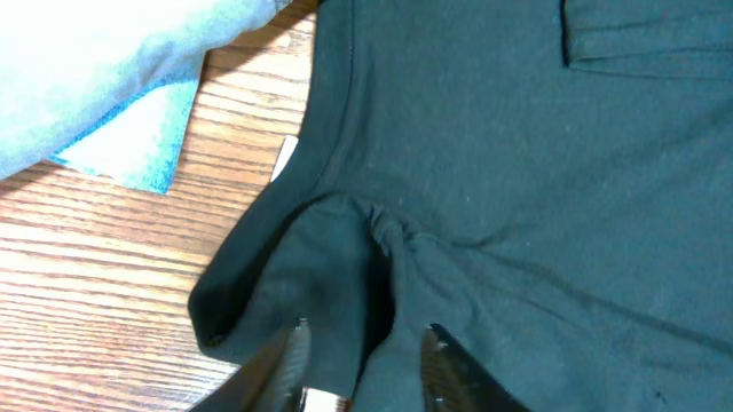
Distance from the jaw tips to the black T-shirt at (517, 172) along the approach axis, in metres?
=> 0.128
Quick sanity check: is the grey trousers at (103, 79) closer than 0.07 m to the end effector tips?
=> no
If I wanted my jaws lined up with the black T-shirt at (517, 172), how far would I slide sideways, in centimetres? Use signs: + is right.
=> +8.5
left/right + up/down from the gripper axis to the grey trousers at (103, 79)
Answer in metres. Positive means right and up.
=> (-0.092, +0.055)
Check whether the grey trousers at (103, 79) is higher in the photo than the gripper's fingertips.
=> yes
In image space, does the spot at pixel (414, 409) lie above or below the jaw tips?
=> below
